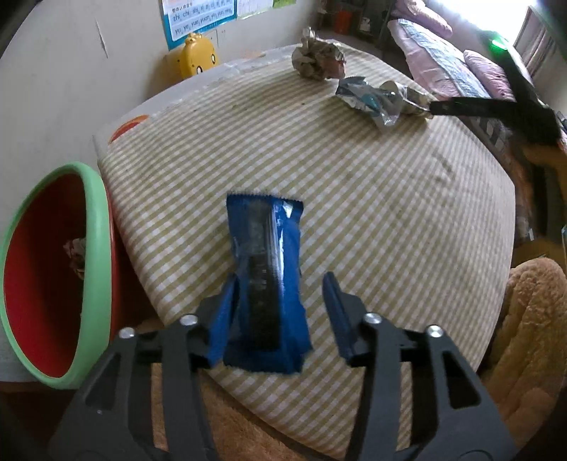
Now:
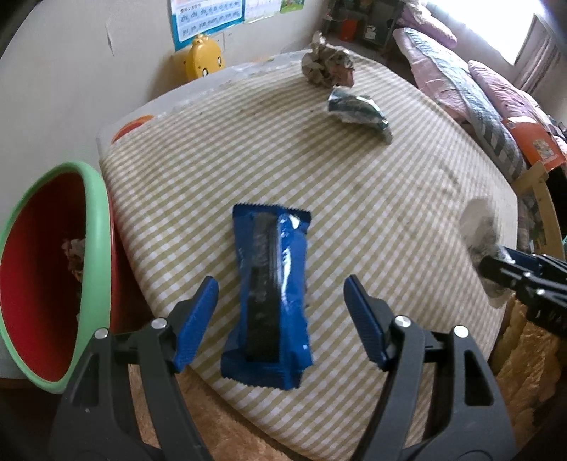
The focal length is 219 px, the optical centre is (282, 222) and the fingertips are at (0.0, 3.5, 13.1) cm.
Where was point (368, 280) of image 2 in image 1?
[361, 267]
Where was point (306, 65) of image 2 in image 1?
[296, 59]
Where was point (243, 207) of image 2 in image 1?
[237, 197]
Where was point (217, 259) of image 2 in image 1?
[212, 249]
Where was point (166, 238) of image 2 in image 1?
[163, 232]
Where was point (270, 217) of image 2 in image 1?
[264, 206]
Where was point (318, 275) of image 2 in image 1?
[310, 262]
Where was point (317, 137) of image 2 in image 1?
[309, 129]
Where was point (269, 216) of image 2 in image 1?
[263, 205]
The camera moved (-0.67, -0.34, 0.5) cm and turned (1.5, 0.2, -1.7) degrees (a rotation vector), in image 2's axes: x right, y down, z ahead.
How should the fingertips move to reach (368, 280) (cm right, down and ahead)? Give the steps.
Match in image 1: (361, 267)
Lens distortion: small
Without the rotation = (361, 267) rotated by (-1.5, -0.2, 1.7) degrees = (359, 275)
Disparity in x = 359 - 368 = -9 px, too small to triangulate
Estimated depth ≈ 15.8 cm
Right of the camera ≈ 6.8 cm
Down from the camera ≈ 4.5 cm
From the fingertips = (right, down, depth) - fingertips = (6.8, 4.5, 15.8) - (0.0, 3.5, 13.1) = (6.8, 1.0, 2.7) cm
Is that point where the fingertips would close? no
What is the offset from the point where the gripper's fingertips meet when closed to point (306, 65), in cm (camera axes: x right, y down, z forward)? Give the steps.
Match in image 1: (296, 59)
Lens distortion: too large to triangulate
Estimated depth ≈ 23.3 cm
Right of the camera ≈ 3.2 cm
Down from the camera ≈ -20.7 cm
From the fingertips = (right, down, depth) - fingertips = (3.2, -20.7, 23.3) - (0.0, 3.5, 13.1) = (3.2, -24.2, 10.2) cm
Is that point where the fingertips would close? no
